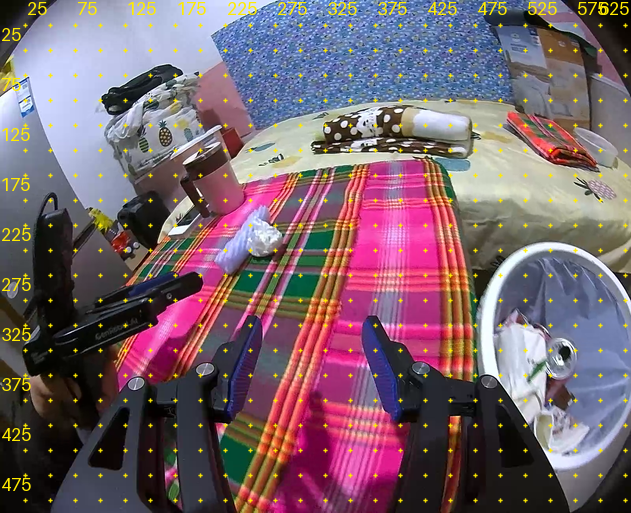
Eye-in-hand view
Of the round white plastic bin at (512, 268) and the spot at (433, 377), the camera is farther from the round white plastic bin at (512, 268).
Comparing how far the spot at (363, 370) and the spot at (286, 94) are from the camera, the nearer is the spot at (363, 370).
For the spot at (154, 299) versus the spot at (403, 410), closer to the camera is the spot at (403, 410).
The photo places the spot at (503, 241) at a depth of 398 mm.
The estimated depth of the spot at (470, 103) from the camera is 822 mm.
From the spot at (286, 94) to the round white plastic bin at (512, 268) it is 1484 mm.
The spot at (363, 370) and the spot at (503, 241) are 456 mm apart.
